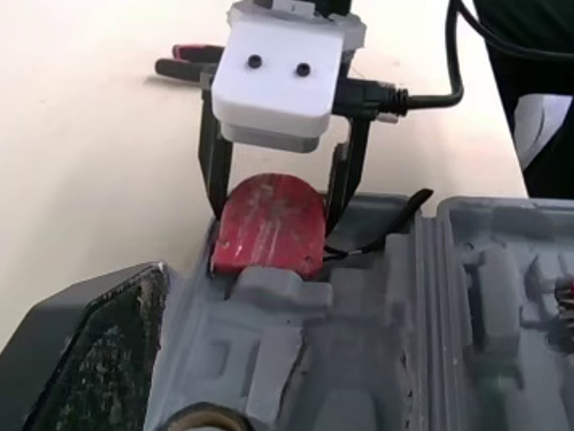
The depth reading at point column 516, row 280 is 12.3 inches.
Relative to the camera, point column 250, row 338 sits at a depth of 11.7 inches.
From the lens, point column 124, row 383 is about 3.3 inches away.
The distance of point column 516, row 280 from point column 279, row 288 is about 4.6 inches.
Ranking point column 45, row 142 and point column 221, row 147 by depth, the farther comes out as point column 45, row 142.
